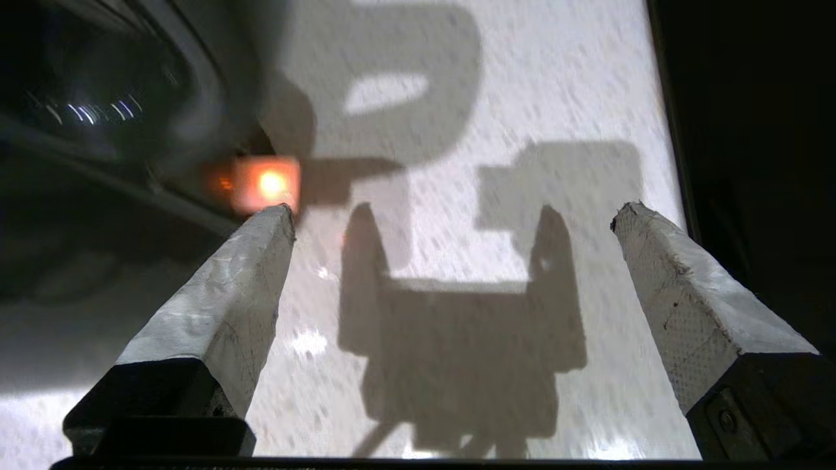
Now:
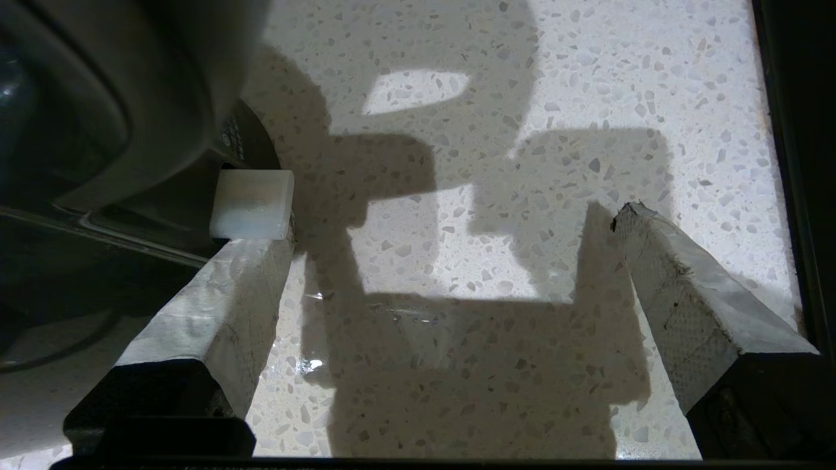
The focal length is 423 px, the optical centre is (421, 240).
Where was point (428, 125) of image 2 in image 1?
[398, 121]
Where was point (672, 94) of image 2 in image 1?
[589, 87]
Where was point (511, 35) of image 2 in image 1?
[460, 45]
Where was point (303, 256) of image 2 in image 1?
[302, 234]
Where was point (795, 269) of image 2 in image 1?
[684, 218]
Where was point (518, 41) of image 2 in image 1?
[467, 49]
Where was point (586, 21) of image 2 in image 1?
[520, 31]
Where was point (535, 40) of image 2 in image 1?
[479, 48]
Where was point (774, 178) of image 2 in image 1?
[668, 149]
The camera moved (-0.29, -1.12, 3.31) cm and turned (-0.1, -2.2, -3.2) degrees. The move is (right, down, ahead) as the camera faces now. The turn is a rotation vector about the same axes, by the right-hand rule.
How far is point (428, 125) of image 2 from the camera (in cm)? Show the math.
Same point in image 1: (398, 121)
Lens distortion: small
Without the rotation = (398, 121) rotated by (0.1, 2.2, 3.2) degrees = (421, 120)
Shift in x = 421 - 428 = -7 px, too small to triangulate
Depth by eye: about 14.3 cm
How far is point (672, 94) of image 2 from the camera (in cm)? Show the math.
Same point in image 1: (589, 87)
Lens distortion: small
Without the rotation = (589, 87) rotated by (0.1, 2.2, 3.2) degrees = (617, 94)
Shift in x = 617 - 672 = -55 px
Pixels from centre = 617 - 421 = 196 px
Depth = (focal length * move right - pixels from centre * move ahead) / shift = (423 * (-0.29) - 196 * 3.31) / (-55) = (-122.67 - 648.76) / (-55) = -771.43 / (-55) = 14.0 cm
